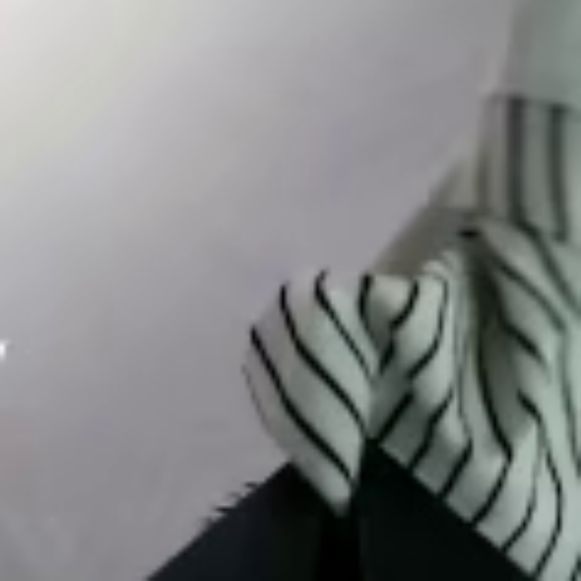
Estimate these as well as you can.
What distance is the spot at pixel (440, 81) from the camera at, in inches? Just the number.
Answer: 9.0
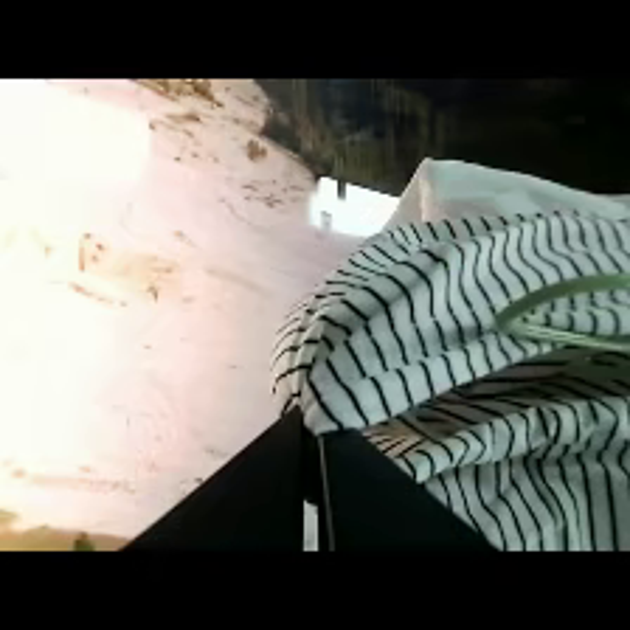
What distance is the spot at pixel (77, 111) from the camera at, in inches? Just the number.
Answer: 12.6
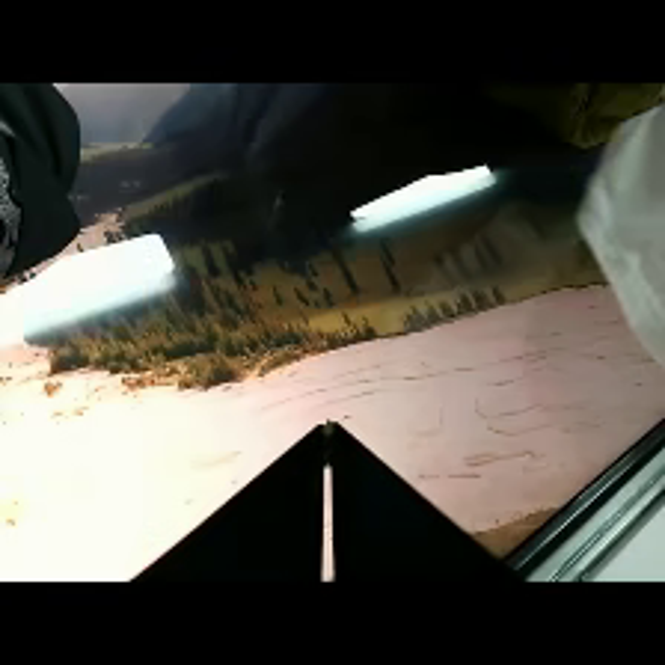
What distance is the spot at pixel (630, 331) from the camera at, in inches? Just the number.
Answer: 35.8
